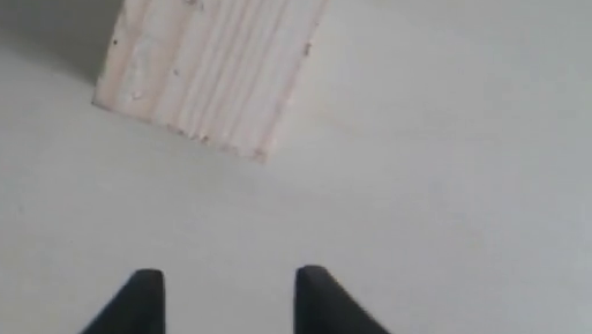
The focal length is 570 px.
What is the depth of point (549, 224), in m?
0.197
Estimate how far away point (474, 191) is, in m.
0.195
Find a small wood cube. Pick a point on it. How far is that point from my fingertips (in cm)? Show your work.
Where the fingertips would meet: at (230, 312), depth: about 12.0 cm
Small wood cube: at (218, 21), depth: about 14.1 cm
Ahead = object depth - fingertip depth = 14.1 - 12.0 = 2.1 cm
Right of the fingertips: about -0.3 cm
Down from the fingertips: about -6.6 cm
Straight-line distance = sqrt(ahead^2 + right^2 + down^2) = sqrt(2.1^2 + (-0.3)^2 + (-6.6)^2) = 6.9 cm
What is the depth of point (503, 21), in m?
0.189
